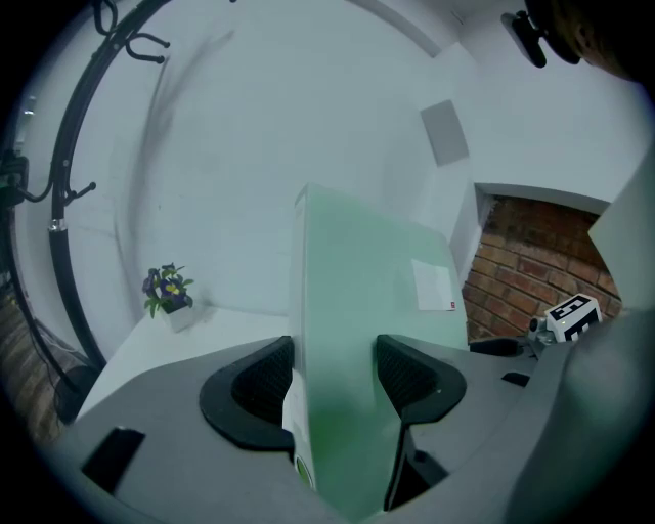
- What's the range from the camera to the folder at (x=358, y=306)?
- 99 mm
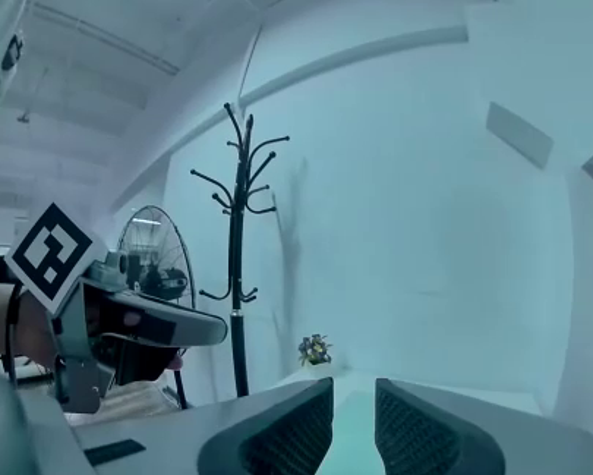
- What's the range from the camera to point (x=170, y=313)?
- 160 mm
